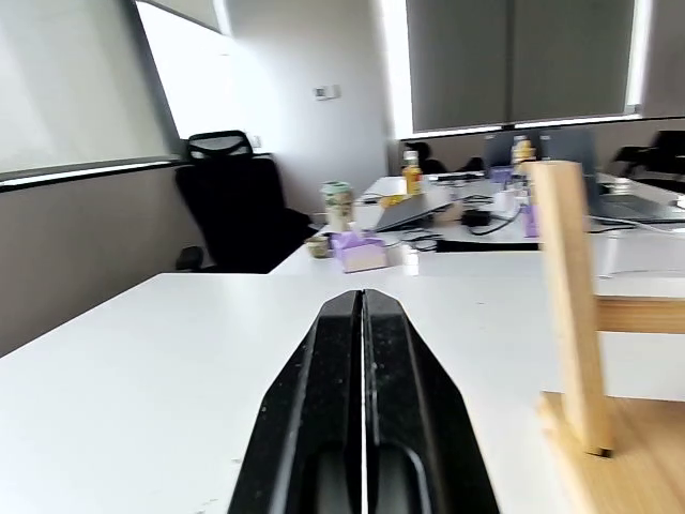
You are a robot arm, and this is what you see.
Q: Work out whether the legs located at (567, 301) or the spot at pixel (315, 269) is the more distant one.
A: The spot at pixel (315, 269) lies farther out.
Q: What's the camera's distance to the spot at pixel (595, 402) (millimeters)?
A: 231 millimeters or so.
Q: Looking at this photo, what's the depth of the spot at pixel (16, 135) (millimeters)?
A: Looks like 1052 millimeters.
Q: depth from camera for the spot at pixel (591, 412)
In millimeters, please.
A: Roughly 234 millimeters.
